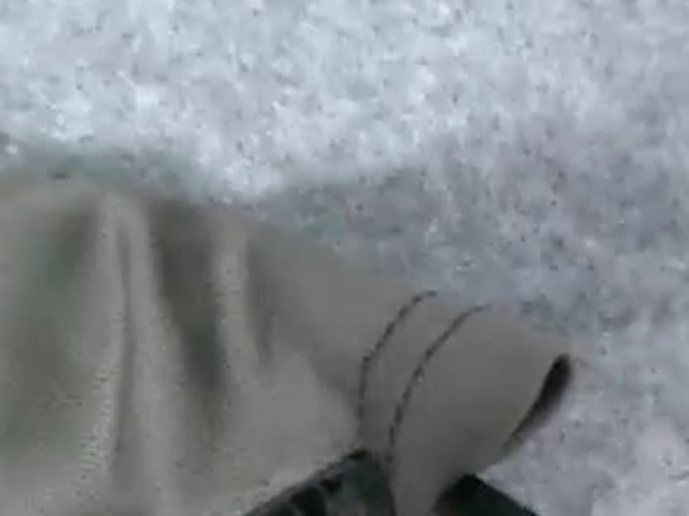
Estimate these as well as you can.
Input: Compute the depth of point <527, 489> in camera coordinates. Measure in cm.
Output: Estimated at 15.9 centimeters.
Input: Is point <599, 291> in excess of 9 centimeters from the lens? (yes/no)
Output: yes
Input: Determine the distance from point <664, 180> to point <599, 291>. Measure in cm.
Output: Around 1.9 centimeters.
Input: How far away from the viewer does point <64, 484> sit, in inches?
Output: Roughly 5.8 inches from the viewpoint.
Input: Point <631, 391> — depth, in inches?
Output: 6.1 inches.
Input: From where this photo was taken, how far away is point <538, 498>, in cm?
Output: Approximately 15.9 centimeters.
